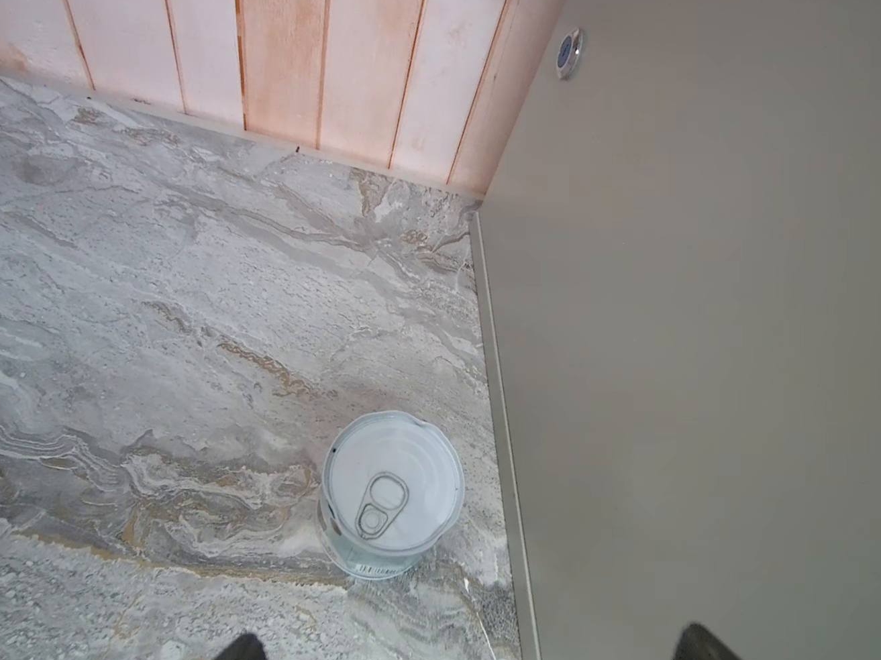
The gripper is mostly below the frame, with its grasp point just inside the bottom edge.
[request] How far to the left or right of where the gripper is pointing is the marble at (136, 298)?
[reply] left: 21.7 cm
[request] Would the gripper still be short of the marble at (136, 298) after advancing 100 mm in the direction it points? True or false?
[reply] true
